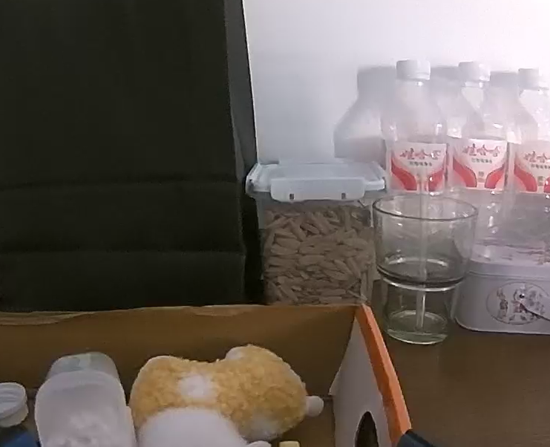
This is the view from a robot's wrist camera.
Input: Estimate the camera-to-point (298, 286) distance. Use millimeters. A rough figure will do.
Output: That's 491 mm.
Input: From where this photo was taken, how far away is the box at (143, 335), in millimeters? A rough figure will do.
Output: 344 mm, roughly.
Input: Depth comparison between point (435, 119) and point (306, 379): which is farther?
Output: Point (435, 119) is further.
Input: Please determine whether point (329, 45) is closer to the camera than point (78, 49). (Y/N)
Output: N
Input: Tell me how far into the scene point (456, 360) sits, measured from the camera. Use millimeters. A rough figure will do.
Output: I'd say 408 mm.
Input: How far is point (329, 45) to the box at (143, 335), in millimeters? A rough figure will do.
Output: roughly 351 mm
